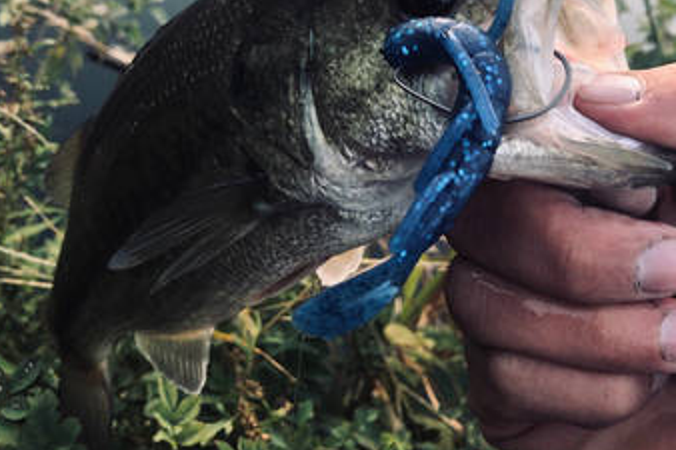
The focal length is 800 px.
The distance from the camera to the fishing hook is 205 millimetres.
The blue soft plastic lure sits 198 millimetres from the camera.
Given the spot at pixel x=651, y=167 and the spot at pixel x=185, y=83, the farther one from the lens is the spot at pixel x=185, y=83.
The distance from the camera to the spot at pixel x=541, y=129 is 209 millimetres.
